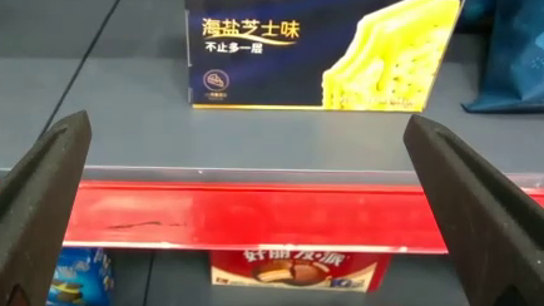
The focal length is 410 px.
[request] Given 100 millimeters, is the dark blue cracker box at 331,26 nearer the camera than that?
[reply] No
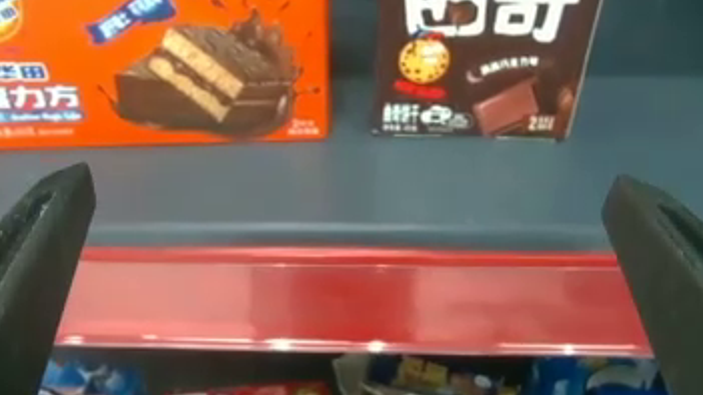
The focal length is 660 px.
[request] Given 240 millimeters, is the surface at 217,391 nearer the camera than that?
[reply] No
